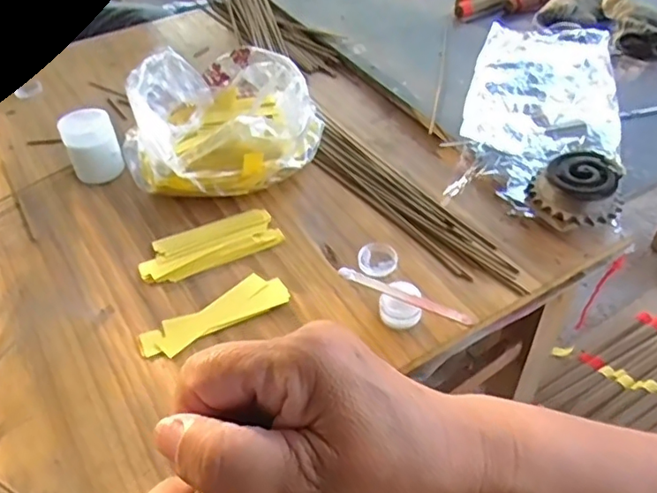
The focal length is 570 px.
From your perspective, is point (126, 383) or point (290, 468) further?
point (126, 383)

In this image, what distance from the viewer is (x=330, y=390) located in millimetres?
178

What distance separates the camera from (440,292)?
521 millimetres

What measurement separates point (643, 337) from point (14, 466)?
0.906 meters

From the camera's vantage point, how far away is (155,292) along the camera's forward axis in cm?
52.8

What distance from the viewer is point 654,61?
0.758m

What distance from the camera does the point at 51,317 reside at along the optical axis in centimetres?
51.0

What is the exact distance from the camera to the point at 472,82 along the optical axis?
2.348 feet

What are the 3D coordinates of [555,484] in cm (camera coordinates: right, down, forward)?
(7.9, 8.3, 19.7)

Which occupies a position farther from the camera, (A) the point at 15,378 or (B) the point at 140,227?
(B) the point at 140,227

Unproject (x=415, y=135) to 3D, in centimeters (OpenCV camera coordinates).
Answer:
(10.6, -13.5, 68.9)

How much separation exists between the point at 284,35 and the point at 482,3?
31.4 cm

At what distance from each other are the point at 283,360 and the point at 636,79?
731mm

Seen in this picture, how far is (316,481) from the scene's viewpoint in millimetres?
173

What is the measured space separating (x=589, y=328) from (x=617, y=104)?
464mm

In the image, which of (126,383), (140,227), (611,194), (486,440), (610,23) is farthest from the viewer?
(610,23)

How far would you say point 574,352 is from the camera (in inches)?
36.95

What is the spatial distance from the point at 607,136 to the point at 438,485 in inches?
22.04

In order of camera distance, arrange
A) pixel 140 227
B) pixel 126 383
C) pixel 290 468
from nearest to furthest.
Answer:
pixel 290 468 → pixel 126 383 → pixel 140 227

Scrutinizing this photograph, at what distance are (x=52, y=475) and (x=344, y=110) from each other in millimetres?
523

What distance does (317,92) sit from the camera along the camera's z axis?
772mm

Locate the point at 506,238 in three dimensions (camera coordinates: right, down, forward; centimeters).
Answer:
(17.7, -0.7, 56.3)
